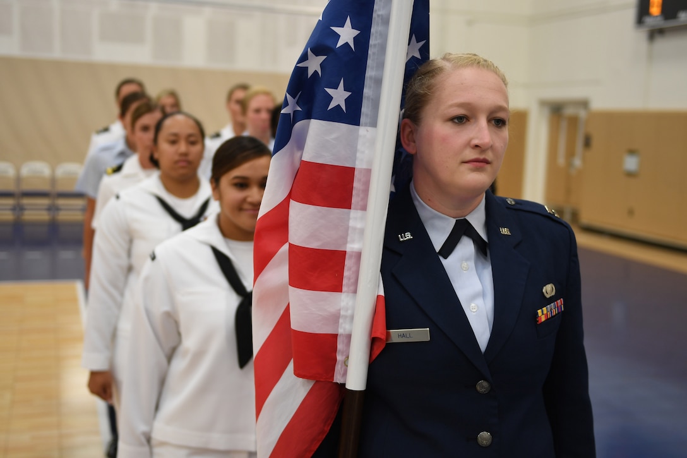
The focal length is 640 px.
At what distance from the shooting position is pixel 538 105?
51.9 ft

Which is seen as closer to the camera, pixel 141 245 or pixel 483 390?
pixel 483 390

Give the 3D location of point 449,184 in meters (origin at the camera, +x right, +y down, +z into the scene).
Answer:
(0.25, -0.11, 1.51)

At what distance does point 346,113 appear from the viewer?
5.12ft

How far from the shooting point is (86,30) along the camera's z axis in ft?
37.9

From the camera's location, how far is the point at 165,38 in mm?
12141

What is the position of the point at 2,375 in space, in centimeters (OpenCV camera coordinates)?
(-274, 118, 514)

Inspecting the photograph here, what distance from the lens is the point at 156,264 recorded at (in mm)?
2400

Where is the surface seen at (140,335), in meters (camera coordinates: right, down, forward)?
(-0.76, 0.40, 2.38)

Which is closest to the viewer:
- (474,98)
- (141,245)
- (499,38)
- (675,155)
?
(474,98)

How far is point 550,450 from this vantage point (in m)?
1.62

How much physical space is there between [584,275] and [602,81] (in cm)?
591

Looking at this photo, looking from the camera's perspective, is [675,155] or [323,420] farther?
[675,155]

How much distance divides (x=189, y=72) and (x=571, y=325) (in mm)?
13248

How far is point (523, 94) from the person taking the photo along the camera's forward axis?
16266 mm

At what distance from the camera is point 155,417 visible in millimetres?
2406

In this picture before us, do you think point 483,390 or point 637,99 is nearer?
point 483,390

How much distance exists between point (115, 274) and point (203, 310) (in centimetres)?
121

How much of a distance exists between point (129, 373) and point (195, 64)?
11.0 metres

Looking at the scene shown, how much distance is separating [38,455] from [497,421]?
132 inches

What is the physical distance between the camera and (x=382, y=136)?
1.47 meters

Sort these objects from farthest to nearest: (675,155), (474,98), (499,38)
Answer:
(499,38) > (675,155) > (474,98)

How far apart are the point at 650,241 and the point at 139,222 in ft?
37.8
